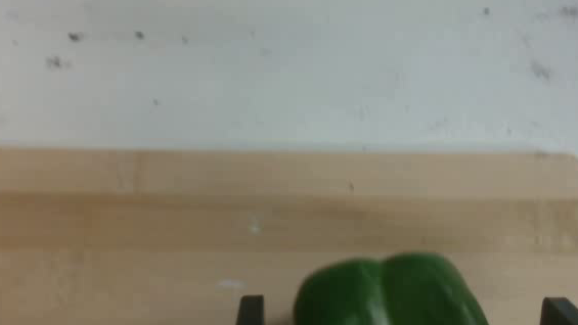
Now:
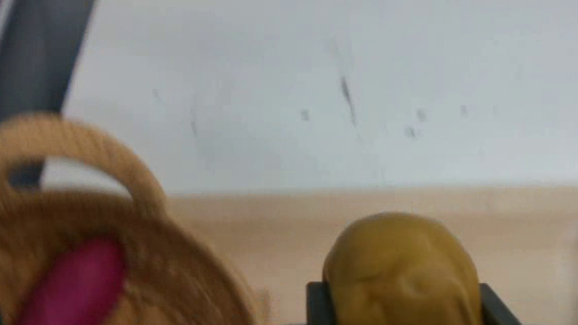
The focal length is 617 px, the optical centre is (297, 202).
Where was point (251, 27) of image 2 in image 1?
out of view
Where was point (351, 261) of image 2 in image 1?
moved
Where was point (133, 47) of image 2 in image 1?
out of view
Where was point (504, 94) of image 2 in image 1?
[194, 23]
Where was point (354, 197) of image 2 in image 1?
out of view
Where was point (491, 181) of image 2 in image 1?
[153, 148]
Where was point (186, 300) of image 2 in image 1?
out of view
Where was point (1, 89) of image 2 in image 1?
out of view
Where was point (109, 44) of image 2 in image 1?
out of view
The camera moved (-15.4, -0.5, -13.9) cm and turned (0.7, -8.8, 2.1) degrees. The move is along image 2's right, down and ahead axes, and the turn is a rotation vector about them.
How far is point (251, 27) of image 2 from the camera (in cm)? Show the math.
In image 1: out of view, so can't triangulate
Estimated depth ~ 48.4 cm
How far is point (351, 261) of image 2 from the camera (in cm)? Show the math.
In image 1: it moved, so can't triangulate
Estimated depth ~ 16.4 cm
